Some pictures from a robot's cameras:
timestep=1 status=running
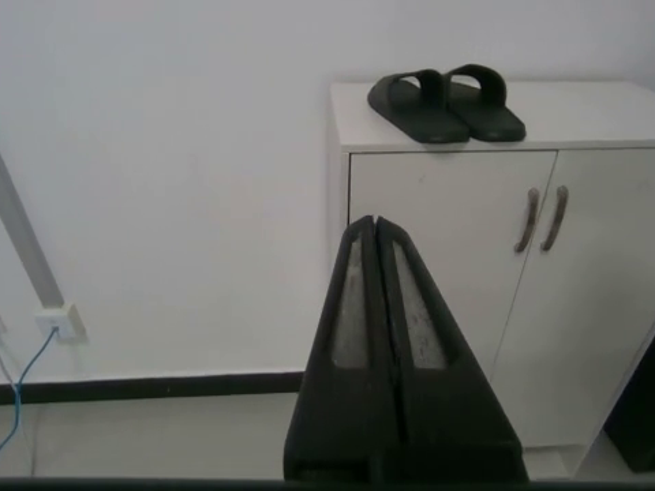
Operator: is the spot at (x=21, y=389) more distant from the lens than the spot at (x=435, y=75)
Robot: yes
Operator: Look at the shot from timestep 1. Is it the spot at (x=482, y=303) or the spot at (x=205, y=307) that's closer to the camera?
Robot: the spot at (x=482, y=303)
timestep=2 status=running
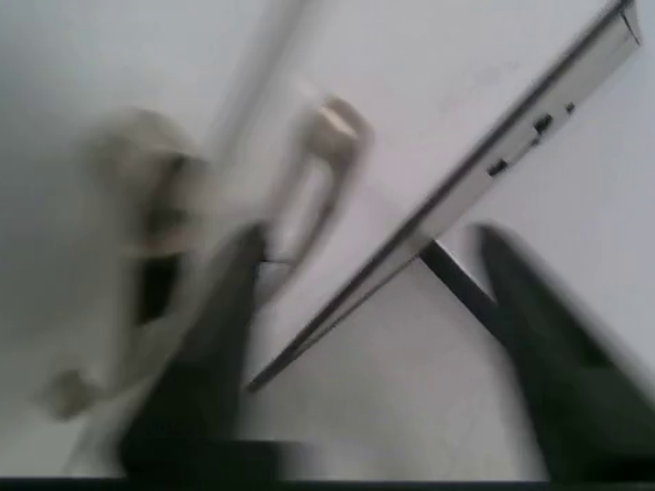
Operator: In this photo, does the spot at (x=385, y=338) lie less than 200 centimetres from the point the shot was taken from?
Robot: yes
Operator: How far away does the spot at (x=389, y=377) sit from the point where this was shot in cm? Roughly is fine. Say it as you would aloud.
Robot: one hundred two centimetres
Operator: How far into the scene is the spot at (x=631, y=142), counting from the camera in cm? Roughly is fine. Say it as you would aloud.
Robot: ninety-three centimetres
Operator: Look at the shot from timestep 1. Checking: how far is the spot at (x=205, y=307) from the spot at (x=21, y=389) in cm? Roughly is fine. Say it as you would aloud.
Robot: forty-eight centimetres
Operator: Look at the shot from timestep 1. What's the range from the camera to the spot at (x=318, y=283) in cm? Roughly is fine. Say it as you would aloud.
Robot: eighty-eight centimetres
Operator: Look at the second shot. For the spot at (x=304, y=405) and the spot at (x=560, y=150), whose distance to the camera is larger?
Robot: the spot at (x=560, y=150)
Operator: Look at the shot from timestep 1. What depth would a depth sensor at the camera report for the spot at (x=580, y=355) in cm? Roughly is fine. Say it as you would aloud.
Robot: sixty-eight centimetres
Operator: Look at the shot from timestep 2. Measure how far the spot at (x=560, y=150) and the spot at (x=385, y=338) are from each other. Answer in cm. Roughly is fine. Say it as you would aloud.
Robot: sixty centimetres
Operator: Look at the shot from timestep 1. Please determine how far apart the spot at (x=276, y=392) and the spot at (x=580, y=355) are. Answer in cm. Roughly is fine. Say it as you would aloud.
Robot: sixty-six centimetres
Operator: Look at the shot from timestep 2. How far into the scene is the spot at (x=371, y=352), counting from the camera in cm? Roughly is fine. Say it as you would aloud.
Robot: one hundred three centimetres
